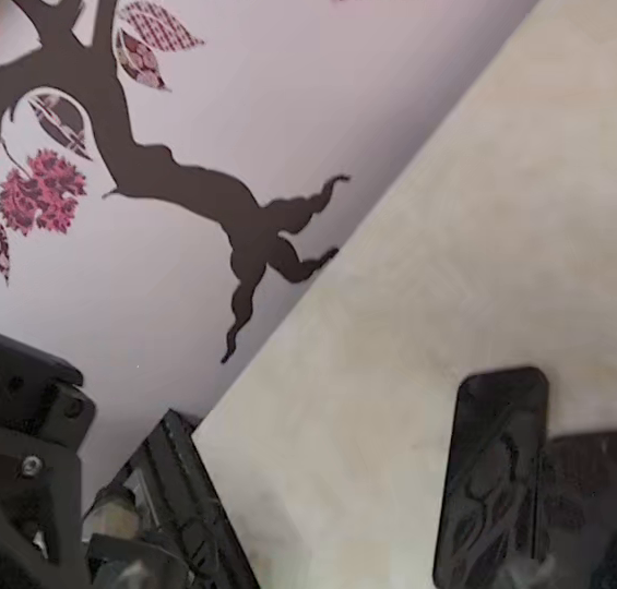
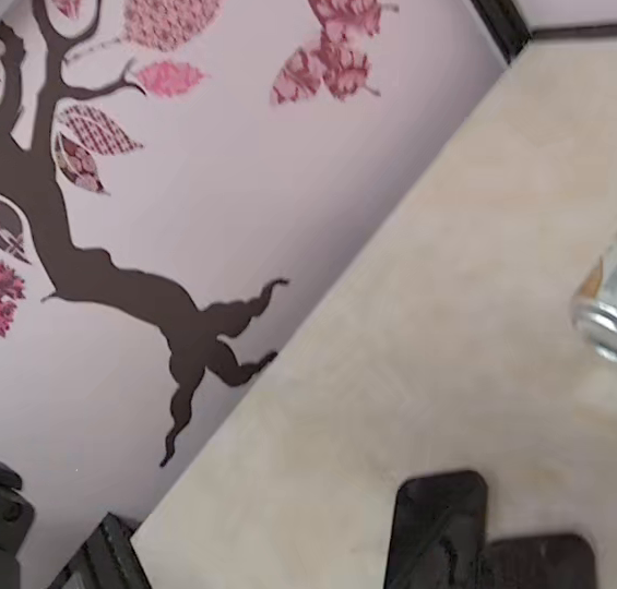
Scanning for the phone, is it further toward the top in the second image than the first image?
No
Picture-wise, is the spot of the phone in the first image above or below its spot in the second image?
Above
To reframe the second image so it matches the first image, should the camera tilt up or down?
Down
